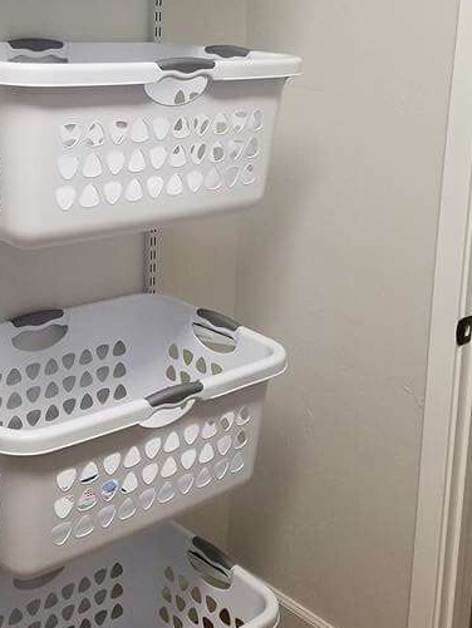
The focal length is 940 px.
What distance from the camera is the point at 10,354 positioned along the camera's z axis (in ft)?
5.75

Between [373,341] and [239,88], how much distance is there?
675 millimetres

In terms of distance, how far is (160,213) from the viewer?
1.43 m

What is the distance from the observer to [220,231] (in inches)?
84.1

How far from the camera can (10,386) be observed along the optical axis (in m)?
1.77

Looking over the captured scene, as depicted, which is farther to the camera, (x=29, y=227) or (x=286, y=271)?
(x=286, y=271)

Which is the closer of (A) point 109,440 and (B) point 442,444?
(A) point 109,440

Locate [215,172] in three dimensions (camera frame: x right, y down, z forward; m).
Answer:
(-0.03, -0.23, 1.50)

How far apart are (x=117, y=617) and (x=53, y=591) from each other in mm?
179

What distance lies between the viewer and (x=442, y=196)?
5.69 feet

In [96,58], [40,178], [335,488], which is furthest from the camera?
[335,488]

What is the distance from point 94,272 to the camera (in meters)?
1.89

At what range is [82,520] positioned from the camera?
1.49 metres

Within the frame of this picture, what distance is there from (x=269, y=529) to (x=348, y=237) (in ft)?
2.43

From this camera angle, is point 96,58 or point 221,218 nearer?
point 96,58

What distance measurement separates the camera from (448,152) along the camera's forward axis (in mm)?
1703

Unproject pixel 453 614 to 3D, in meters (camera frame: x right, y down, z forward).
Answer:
(0.42, 0.58, 1.96)

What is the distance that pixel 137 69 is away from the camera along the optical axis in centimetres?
130

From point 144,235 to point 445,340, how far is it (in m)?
0.63

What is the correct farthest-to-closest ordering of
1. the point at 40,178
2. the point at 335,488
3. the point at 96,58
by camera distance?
the point at 335,488 > the point at 96,58 > the point at 40,178

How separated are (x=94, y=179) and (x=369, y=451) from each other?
94cm

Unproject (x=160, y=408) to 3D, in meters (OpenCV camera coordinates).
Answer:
(-0.12, 0.14, 1.49)

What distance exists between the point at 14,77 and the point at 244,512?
1.40m
